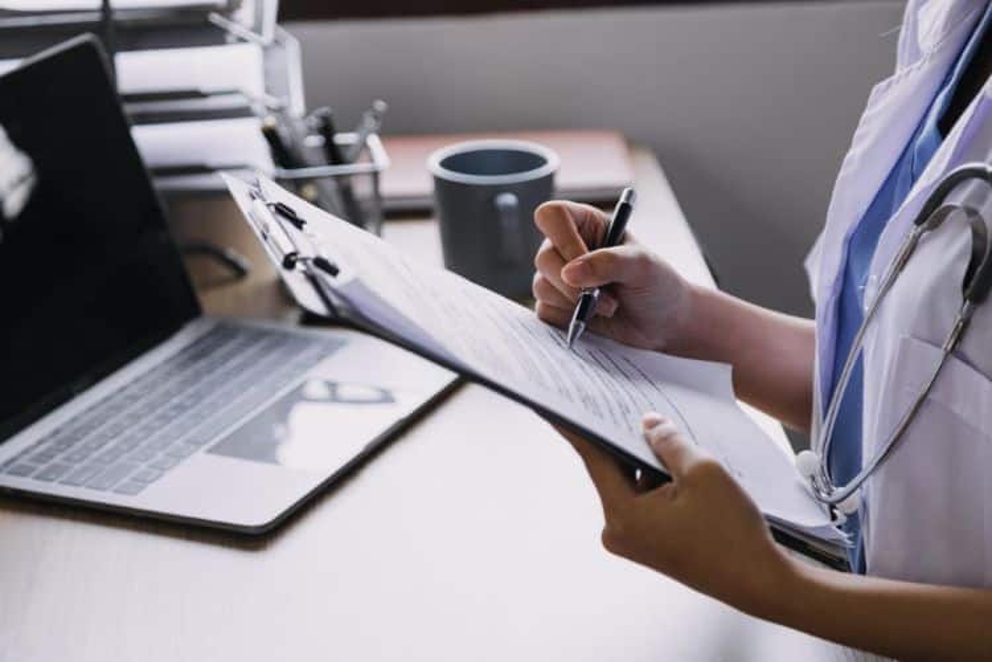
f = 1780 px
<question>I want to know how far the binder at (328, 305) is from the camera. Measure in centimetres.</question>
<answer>Roughly 72.4 centimetres.</answer>
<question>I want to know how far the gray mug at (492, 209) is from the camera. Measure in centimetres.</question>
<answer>Roughly 108.1 centimetres.</answer>
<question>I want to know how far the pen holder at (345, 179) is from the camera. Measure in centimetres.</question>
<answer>Roughly 113.8 centimetres.</answer>
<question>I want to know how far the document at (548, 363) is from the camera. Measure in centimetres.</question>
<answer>Roughly 79.5 centimetres.</answer>
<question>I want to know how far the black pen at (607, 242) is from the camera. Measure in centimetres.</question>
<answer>Roughly 94.4 centimetres.</answer>
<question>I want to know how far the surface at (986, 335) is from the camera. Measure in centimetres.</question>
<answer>Roughly 78.4 centimetres.</answer>
